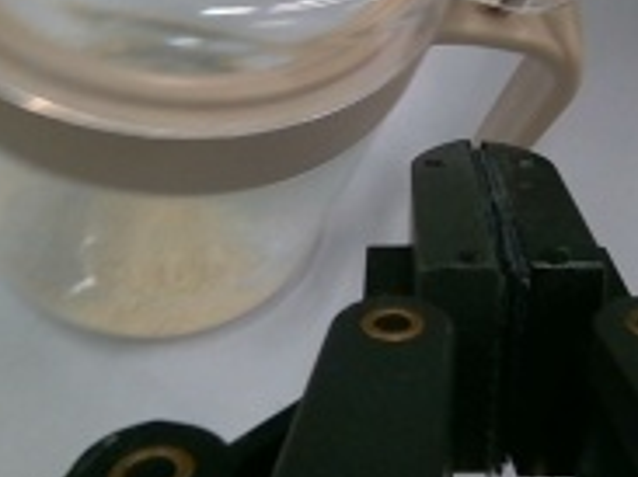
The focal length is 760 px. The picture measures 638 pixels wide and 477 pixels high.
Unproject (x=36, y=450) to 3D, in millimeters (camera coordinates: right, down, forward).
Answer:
(-55, 41, 158)

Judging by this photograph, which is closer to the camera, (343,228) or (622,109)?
(343,228)

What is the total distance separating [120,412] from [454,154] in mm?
90

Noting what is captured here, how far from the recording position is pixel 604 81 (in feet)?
0.748

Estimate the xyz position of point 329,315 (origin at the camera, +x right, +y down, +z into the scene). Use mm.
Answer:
(3, 18, 180)

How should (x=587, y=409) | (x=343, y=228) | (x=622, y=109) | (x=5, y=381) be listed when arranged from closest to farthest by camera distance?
1. (x=587, y=409)
2. (x=5, y=381)
3. (x=343, y=228)
4. (x=622, y=109)

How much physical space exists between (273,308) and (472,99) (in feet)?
0.283

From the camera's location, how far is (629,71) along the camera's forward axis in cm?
23.2

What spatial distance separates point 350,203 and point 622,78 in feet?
0.345

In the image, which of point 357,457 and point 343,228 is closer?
point 357,457

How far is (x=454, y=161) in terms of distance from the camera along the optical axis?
0.115 m

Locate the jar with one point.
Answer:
(141,22)

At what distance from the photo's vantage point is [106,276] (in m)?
0.173

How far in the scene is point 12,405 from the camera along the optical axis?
0.160m

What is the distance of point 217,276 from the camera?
17.8cm

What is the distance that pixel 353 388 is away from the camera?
6.7 cm

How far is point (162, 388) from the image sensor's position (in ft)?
0.548
